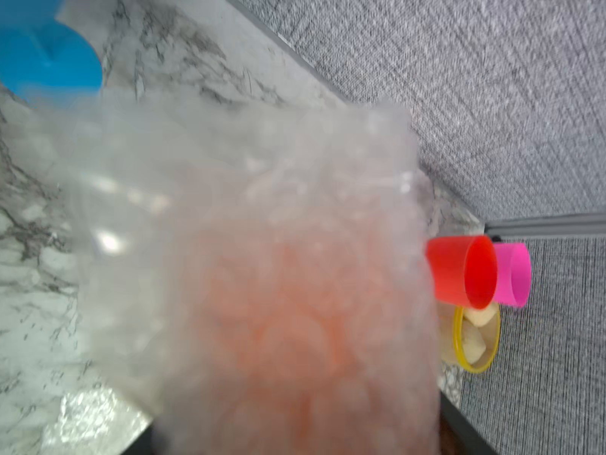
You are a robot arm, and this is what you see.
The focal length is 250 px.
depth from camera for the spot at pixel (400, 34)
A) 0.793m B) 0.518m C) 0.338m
C)
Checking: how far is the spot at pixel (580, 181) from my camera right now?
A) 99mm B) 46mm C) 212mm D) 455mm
D)
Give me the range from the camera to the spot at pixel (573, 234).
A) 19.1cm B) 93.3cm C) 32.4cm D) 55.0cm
D)
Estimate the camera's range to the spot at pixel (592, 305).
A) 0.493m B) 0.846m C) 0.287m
A)
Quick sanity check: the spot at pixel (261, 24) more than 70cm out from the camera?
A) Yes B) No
B)
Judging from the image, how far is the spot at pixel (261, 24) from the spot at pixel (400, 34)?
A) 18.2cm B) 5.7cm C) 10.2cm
A)
